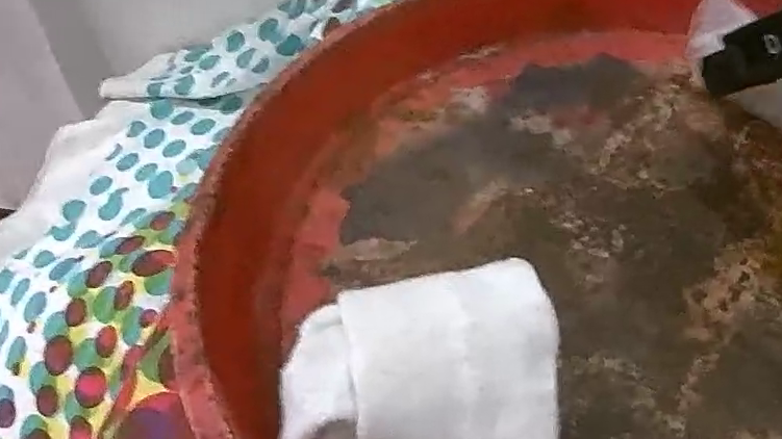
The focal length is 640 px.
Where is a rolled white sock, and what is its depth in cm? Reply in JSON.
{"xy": [451, 380], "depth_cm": 14.2}
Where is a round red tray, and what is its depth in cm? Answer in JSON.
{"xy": [211, 244], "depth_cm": 19.4}
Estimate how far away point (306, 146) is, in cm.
25.5
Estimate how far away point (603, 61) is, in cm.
28.8
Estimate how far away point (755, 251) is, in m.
0.212
